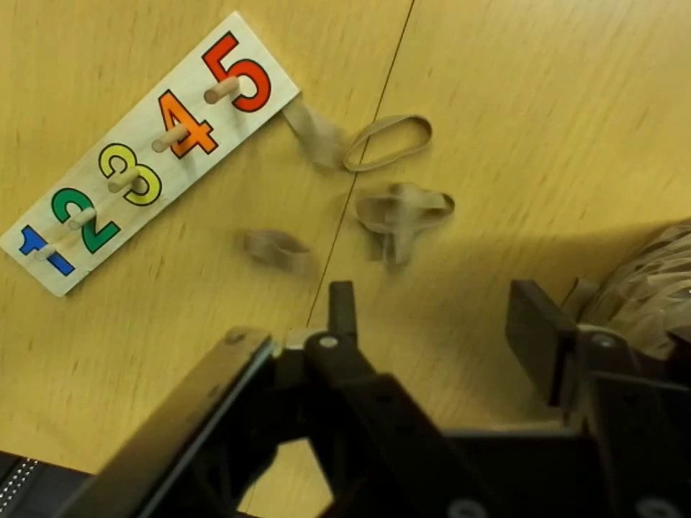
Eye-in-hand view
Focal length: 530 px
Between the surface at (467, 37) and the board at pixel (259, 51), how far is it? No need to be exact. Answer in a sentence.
Between the board at pixel (259, 51) and the surface at (467, 37), the distance is 4 inches.

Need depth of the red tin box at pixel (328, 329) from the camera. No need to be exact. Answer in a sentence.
This image doesn't seem to have a red tin box in it.

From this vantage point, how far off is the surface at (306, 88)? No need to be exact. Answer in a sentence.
As far as I can tell, the surface at (306, 88) is 12 inches from the camera.

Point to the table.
(496, 65)

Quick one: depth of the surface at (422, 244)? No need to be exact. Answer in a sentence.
Looking through the camera, the surface at (422, 244) is about 13 inches away.

